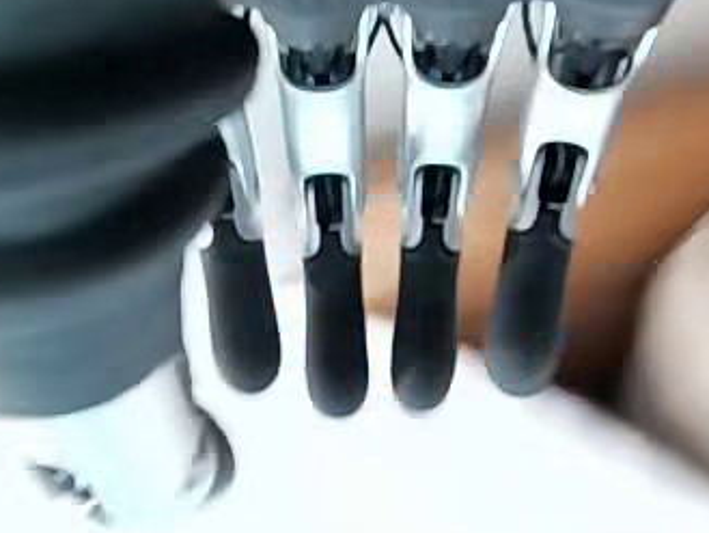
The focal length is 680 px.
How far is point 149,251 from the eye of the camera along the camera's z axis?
0.097 meters

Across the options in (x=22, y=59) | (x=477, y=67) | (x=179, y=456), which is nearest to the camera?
(x=22, y=59)

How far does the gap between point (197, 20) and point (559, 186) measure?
0.281 ft

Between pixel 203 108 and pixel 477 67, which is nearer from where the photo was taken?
pixel 203 108

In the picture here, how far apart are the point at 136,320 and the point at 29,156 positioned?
0.060 m

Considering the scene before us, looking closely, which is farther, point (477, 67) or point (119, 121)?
point (477, 67)

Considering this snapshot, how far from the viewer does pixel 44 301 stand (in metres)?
0.094

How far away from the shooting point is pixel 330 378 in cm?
13.8

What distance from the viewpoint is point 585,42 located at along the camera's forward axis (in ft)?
0.331

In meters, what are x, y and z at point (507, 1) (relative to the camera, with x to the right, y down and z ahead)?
(0.018, -0.031, 0.085)

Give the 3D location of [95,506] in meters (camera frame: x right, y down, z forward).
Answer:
(-0.073, 0.068, 0.185)

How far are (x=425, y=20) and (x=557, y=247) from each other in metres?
0.070

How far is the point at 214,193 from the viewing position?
11.0 cm

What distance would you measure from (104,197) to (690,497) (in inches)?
16.16

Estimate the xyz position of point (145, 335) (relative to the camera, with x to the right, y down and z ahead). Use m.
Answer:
(-0.041, 0.014, 0.132)

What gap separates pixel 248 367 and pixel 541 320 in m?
0.064

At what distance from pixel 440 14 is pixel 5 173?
0.053m

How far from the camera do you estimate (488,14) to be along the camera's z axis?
0.088 meters

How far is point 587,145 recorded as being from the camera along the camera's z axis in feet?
0.424

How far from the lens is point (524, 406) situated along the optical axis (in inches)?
17.98

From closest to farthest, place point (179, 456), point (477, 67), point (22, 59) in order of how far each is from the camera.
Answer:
point (22, 59)
point (477, 67)
point (179, 456)

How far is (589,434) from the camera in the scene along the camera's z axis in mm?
430
